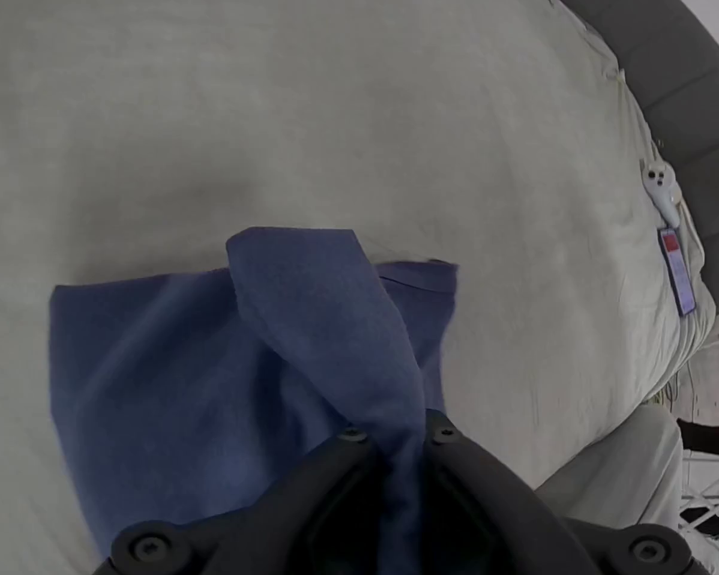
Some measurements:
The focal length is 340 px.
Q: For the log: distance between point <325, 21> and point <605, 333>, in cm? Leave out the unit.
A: 43.9
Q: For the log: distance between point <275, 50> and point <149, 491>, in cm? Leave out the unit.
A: 31.2
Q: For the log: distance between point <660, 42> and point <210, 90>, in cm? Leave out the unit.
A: 91.1
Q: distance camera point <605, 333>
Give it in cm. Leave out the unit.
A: 30.9
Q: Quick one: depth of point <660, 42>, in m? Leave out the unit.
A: 0.415
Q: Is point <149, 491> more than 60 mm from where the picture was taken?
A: yes
